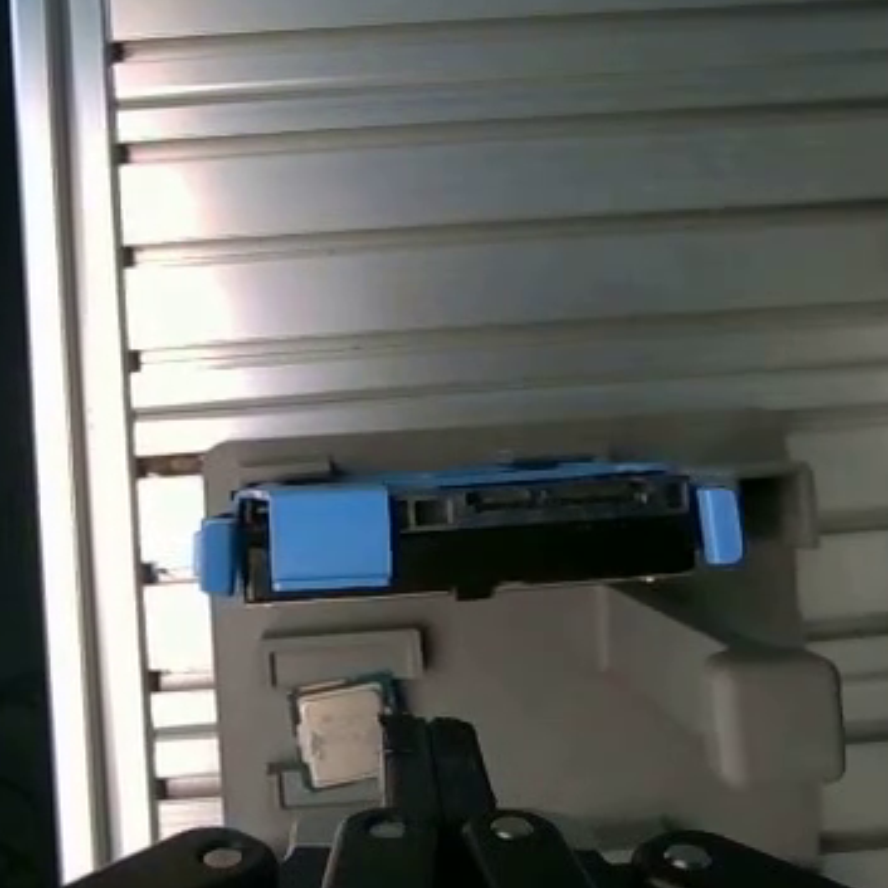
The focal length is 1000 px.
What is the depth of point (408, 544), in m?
0.218
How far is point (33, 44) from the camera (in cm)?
37.7
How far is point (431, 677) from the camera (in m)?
0.362
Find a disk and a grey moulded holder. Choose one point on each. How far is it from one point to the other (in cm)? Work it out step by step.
Disk: pixel (464, 532), depth ≈ 21.9 cm
Grey moulded holder: pixel (715, 698), depth ≈ 23.2 cm
Gap in the image plane ≈ 7.3 cm
Depth gap = 23.2 − 21.9 = 1.3 cm
Straight-line distance = √(gap in the image plane² + depth gap²) = √(7.3² + 1.3²) = 7.4 cm
